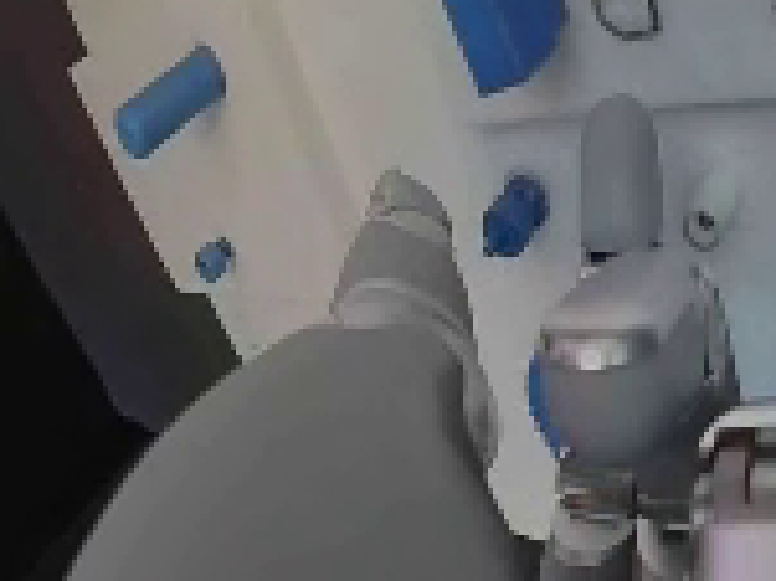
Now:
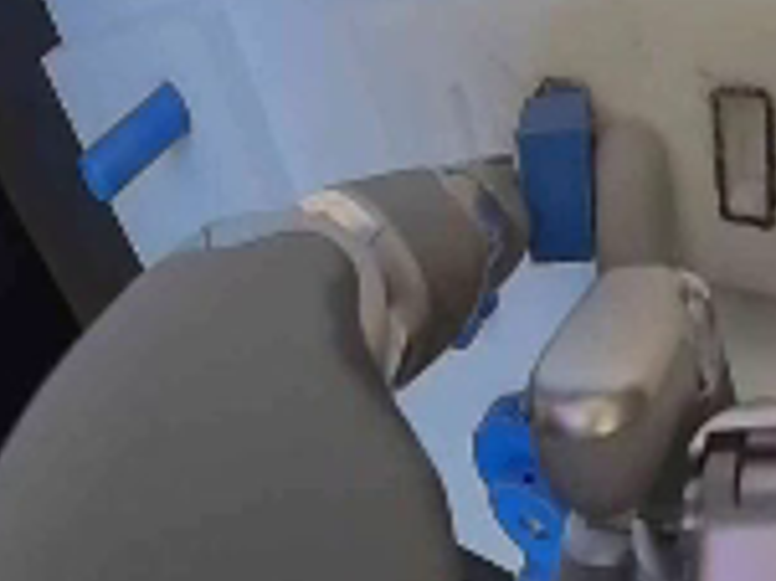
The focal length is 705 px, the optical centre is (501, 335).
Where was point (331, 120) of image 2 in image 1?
[369, 46]
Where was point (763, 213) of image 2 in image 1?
out of view
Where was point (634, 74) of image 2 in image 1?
out of view
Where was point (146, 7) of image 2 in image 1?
out of view
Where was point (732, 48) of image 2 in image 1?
out of view
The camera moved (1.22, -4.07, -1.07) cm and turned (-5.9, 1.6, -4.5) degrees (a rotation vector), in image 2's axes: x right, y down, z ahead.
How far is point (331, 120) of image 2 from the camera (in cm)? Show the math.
Match in image 1: (369, 46)
Lens distortion: too large to triangulate
Estimated depth ≈ 20.1 cm
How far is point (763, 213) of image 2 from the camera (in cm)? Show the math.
Match in image 1: out of view, so can't triangulate
Estimated depth ≈ 12.9 cm
